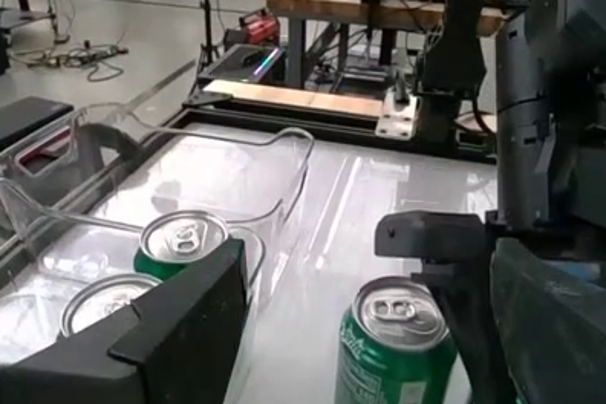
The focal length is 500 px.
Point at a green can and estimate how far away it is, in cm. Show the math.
Location: (395, 360)
Edge pixels: (339, 361), (450, 370)
Span in pixels = √((450 - 339)² + (370 - 361)²) = 111 px
Actual span ≈ 5.9 cm
Depth = focal length × actual span / span in pixels = 500 × 5.9 / 111 = 26.6 cm
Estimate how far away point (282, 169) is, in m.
0.63
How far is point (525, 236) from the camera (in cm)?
23.2
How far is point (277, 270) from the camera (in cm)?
47.3
